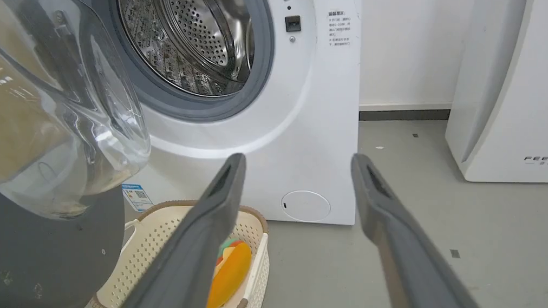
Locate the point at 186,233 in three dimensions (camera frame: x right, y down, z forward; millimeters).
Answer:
(-24, 22, 75)

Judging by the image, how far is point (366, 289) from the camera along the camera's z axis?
1.767ft

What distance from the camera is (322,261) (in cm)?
60.6

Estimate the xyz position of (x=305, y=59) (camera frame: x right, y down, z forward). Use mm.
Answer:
(49, -150, 417)

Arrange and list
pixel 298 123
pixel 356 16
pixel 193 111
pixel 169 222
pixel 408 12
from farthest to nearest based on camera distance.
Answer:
pixel 408 12 > pixel 169 222 > pixel 193 111 > pixel 298 123 > pixel 356 16

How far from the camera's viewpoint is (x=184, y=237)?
0.074 metres

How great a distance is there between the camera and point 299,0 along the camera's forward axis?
1.205ft

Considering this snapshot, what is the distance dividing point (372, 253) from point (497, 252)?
0.266m

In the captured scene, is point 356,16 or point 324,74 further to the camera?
point 324,74

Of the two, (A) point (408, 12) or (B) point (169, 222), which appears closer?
(B) point (169, 222)

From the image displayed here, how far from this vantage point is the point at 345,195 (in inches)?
22.25

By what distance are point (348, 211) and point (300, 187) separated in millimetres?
127

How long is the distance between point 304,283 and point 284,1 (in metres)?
0.535

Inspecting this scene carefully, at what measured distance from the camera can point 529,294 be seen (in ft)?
1.519

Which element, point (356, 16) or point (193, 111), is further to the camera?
point (193, 111)

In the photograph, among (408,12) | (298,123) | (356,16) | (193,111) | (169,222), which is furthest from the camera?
(408,12)

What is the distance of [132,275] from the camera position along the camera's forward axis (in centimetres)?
55.5

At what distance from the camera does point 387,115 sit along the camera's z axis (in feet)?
3.161

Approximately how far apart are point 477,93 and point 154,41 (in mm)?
861

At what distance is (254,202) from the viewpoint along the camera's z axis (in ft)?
2.097

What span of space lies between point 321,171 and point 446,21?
0.630 m

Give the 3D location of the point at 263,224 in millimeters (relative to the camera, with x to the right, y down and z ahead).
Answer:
(-20, 133, 511)

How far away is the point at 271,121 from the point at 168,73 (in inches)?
16.99
